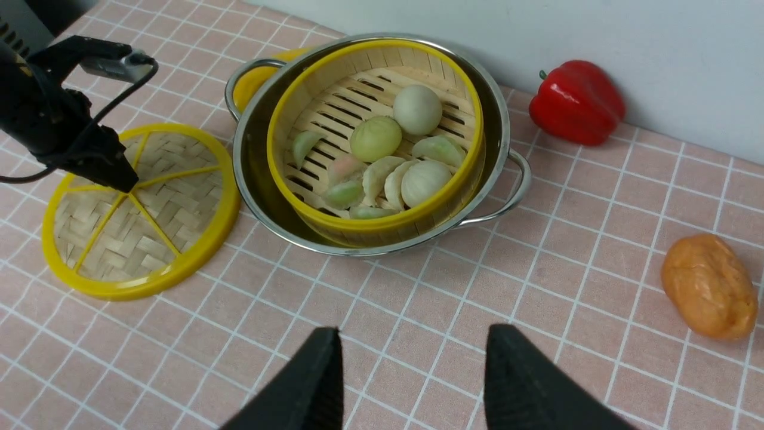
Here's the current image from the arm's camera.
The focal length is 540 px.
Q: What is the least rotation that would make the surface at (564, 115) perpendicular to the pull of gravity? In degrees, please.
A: 80
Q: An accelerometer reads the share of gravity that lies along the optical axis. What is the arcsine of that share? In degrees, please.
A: 58
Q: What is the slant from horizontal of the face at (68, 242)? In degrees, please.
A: 4
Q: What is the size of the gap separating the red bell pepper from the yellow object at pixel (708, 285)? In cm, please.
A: 14
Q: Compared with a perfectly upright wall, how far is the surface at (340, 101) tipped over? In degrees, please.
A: 81
